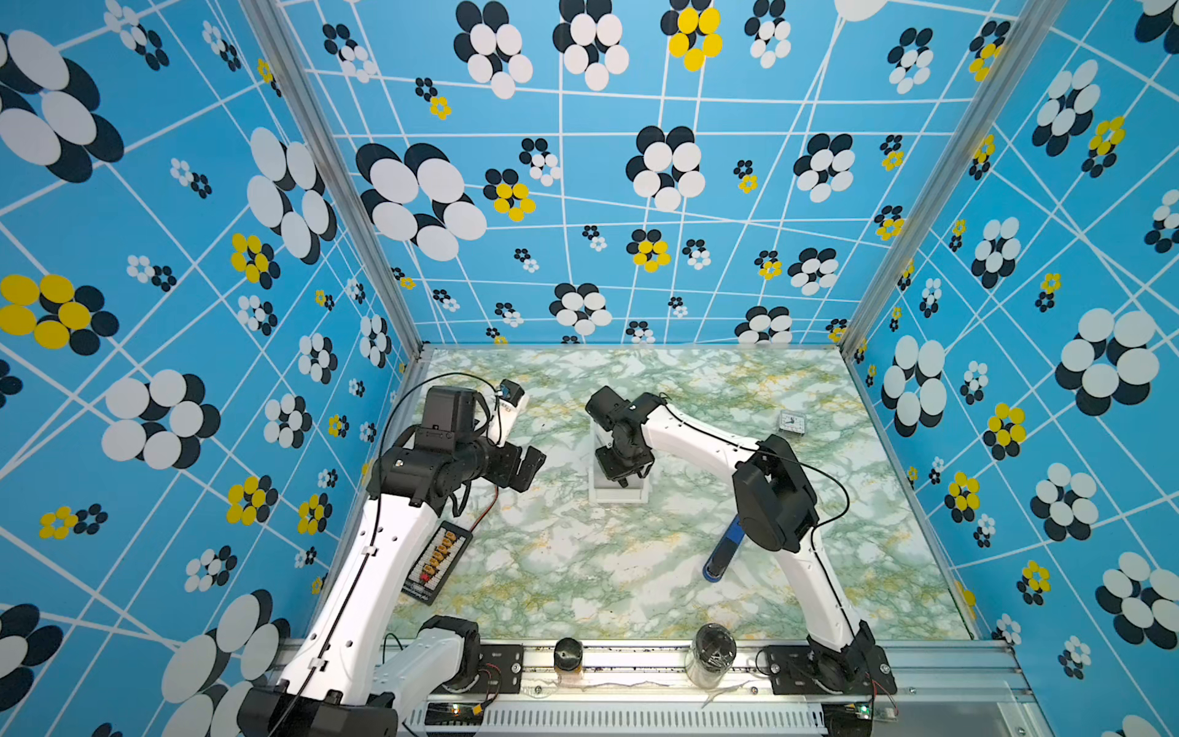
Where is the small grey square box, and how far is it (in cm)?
(793, 421), 104.1 cm
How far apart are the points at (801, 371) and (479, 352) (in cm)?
84.8
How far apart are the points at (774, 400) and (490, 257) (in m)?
0.77
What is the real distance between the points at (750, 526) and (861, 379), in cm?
81.2
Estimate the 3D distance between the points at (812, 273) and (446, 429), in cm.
94.3
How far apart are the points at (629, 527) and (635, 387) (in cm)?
36.6
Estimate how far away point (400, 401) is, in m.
0.56
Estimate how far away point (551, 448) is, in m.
1.03
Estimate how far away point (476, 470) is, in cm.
60.8
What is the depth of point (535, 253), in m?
1.06
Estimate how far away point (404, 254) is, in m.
1.05
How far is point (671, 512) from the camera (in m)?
0.93
